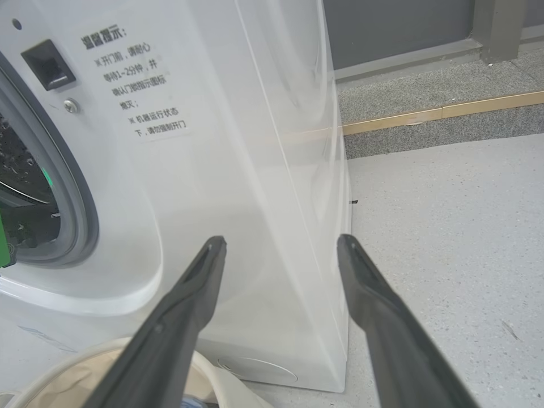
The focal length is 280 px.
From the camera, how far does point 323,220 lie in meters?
0.31

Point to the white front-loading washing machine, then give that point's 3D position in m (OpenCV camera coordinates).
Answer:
(238,170), at (-0.017, -0.018, 0.148)

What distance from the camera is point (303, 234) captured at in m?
0.22

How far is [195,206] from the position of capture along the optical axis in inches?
6.76

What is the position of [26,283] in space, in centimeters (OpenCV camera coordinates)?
(-33.5, 10.9, 38.2)

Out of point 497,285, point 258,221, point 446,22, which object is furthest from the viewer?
point 446,22

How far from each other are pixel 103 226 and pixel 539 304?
24.47 inches

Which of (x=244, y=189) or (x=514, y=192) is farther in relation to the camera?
(x=514, y=192)

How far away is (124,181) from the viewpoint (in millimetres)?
199

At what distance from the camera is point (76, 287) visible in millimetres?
352

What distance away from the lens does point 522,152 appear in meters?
0.67

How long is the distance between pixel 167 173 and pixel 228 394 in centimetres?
22.0

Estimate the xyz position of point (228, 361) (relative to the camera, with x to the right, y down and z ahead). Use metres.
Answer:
(-0.056, 0.201, 0.355)

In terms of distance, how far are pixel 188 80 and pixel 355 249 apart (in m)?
0.10

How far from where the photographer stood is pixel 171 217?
18.3 cm

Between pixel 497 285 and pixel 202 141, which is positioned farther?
pixel 497 285

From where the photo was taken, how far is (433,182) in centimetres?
69.0

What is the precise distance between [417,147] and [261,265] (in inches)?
30.27
